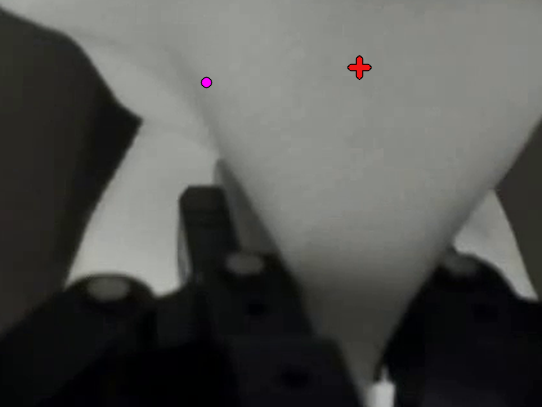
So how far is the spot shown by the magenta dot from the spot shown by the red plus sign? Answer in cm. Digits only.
2.3
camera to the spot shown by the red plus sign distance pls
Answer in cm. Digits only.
14.1
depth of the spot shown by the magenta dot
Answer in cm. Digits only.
14.5
